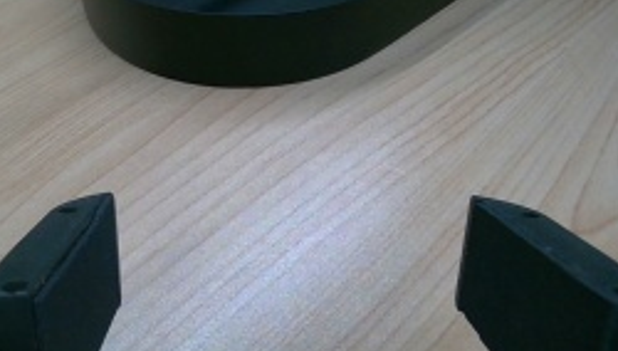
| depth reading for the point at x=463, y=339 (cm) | 14.1 |
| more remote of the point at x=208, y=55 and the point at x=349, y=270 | point at x=208, y=55 |
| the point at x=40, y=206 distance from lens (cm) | 16.0 |
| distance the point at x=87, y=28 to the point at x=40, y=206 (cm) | 9.5 |
